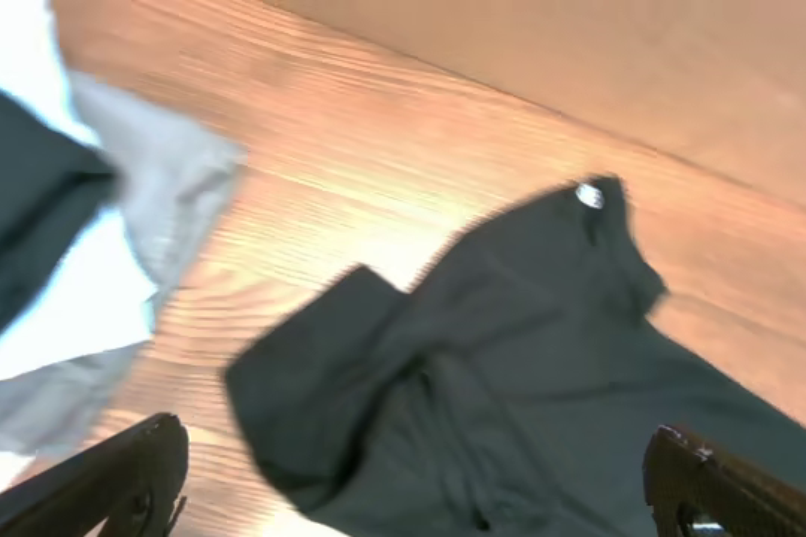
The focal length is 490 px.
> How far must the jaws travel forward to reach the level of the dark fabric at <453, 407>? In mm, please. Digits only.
242
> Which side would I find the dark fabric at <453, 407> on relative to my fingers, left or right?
right
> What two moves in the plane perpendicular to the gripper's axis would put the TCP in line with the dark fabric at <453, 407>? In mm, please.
27 right, then 210 down
